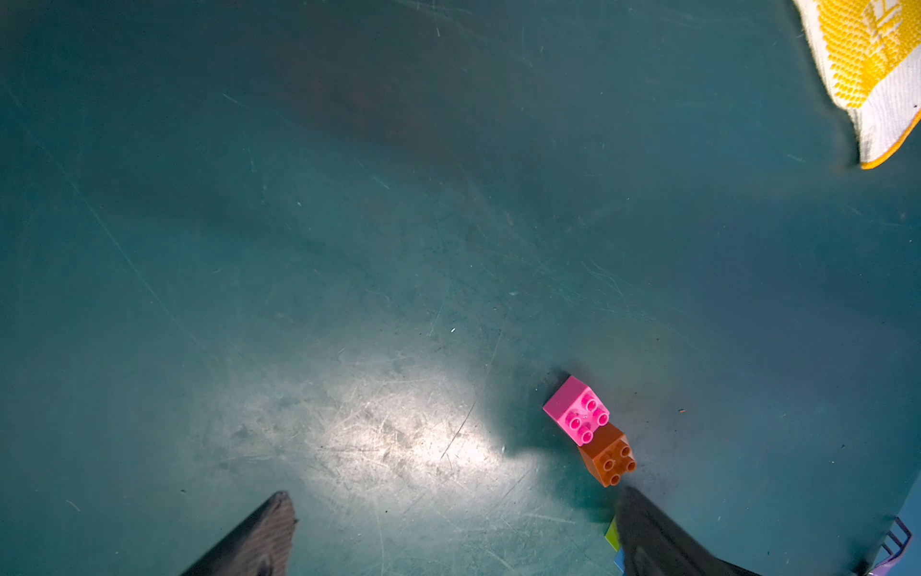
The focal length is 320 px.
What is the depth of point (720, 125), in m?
0.220
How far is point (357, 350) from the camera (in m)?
0.186
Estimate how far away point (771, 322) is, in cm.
28.5
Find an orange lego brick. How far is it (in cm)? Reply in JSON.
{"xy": [606, 452], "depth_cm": 23.5}
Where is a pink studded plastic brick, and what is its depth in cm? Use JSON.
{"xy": [573, 406], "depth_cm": 21.7}
